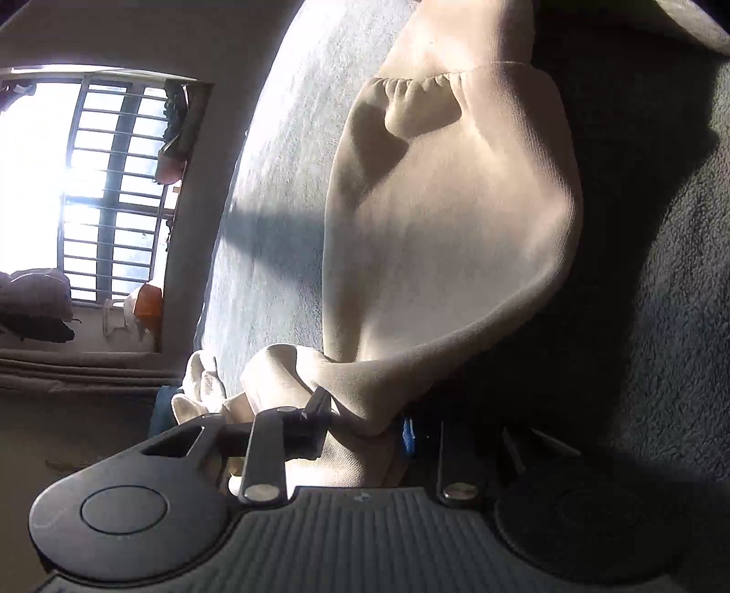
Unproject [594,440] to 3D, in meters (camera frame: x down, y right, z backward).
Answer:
(0.039, 0.072, -0.083)

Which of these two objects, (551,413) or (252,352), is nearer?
(551,413)

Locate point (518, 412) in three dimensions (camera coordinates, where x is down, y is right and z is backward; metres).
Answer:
(0.035, 0.055, -0.108)

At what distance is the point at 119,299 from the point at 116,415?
101.7 cm

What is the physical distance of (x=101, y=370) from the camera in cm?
141.2

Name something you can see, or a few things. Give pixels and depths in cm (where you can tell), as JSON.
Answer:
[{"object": "sleeve", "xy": [447, 237], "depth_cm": 12.6}, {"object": "gathered cuff", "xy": [424, 95], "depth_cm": 12.1}, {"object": "barred window", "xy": [91, 182]}, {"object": "blanket", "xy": [661, 273]}]

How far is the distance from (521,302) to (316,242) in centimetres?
19.7

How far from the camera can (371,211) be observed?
0.563 feet

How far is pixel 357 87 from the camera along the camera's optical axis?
234 millimetres

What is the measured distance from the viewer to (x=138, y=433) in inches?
57.17

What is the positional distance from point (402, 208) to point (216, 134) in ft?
4.637

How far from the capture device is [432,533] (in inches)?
1.85

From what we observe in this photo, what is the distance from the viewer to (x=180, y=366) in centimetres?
167.8

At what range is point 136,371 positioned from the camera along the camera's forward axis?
59.99 inches

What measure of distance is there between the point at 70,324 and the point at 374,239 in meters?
2.432

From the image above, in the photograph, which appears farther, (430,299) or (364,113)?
(364,113)

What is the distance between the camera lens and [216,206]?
1.381 metres
